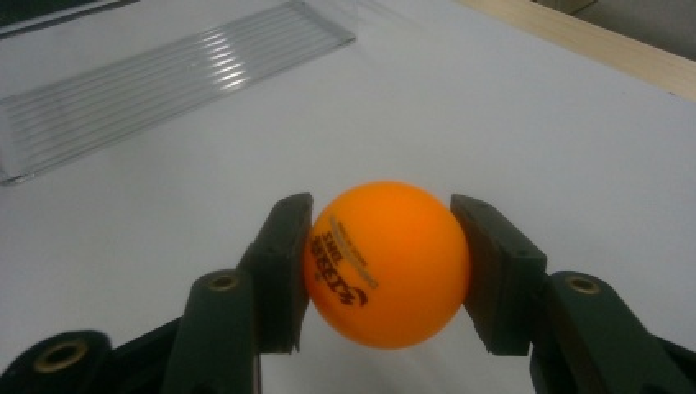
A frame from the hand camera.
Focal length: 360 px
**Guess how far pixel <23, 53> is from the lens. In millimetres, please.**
278 mm

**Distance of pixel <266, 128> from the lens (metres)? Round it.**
0.22 m

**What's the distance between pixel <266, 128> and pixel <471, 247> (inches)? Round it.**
7 in

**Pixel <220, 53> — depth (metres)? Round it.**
0.27 m

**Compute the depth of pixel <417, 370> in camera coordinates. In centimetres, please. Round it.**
14 cm

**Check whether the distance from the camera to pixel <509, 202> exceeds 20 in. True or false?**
false

